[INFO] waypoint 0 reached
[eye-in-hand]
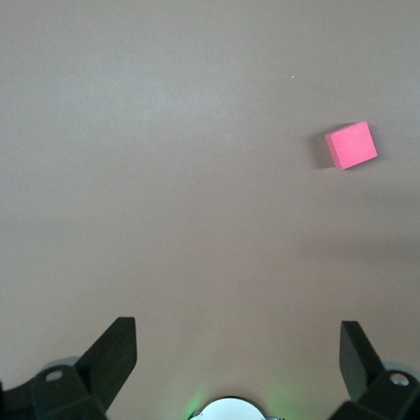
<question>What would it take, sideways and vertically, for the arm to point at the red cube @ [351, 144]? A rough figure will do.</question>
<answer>Along its own axes, the gripper should go toward the red cube @ [351, 144] by 0.15 m right and 0.13 m up.</answer>
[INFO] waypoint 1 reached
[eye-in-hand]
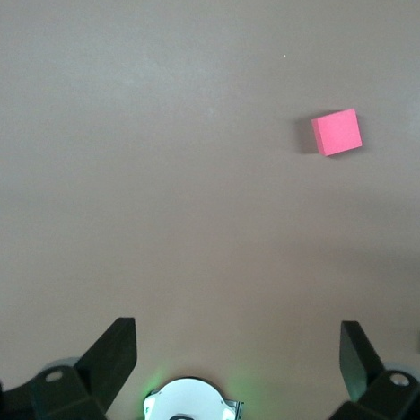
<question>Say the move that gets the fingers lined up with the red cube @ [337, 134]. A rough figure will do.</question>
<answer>Depth aside, aligning with the red cube @ [337, 134] needs a move of 0.13 m right and 0.14 m up.</answer>
